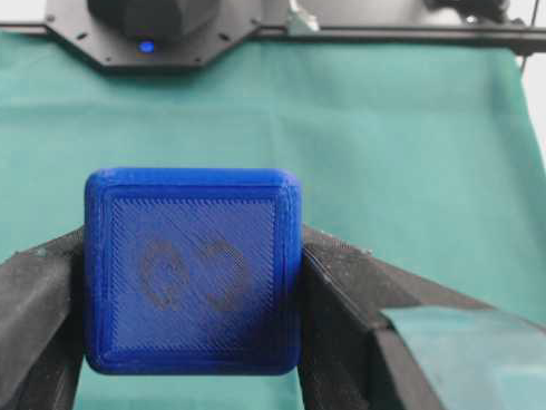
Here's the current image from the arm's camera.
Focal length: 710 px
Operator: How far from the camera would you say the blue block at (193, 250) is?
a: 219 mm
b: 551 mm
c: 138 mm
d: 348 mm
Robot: c
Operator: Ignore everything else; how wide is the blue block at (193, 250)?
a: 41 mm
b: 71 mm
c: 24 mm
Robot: a
